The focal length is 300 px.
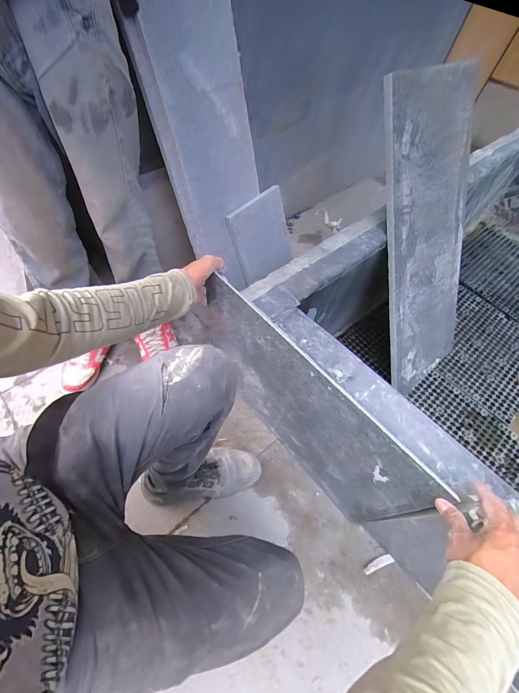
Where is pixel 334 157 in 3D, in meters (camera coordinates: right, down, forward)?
(0.300, -0.767, 1.289)

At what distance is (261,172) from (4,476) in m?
1.059

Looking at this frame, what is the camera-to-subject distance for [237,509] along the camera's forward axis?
733 millimetres

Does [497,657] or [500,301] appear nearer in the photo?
[497,657]

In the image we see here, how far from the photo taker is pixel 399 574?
2.275ft

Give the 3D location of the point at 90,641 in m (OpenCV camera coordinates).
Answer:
(-0.209, 0.362, 0.346)

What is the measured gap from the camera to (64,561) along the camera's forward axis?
0.299 m

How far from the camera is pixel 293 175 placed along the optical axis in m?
1.162

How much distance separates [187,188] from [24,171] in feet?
0.991

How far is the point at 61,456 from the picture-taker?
0.355 meters

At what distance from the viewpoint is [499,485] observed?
51.4cm

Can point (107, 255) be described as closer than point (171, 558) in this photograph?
No

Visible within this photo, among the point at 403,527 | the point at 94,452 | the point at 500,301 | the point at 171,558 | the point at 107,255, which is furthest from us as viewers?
the point at 500,301

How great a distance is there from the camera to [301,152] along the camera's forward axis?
3.635ft

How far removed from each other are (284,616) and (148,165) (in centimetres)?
97.2

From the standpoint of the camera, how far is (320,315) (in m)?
0.908

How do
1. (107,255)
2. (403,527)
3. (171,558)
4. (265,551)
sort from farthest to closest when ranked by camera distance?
(107,255)
(403,527)
(265,551)
(171,558)

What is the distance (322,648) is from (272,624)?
0.286 metres

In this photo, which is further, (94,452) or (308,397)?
(308,397)

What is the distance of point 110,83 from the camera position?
18.63 inches

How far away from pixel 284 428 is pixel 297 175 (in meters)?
0.951

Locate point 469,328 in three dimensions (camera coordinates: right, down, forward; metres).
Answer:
(0.920, -0.073, 1.395)

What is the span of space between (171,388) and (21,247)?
1.702ft
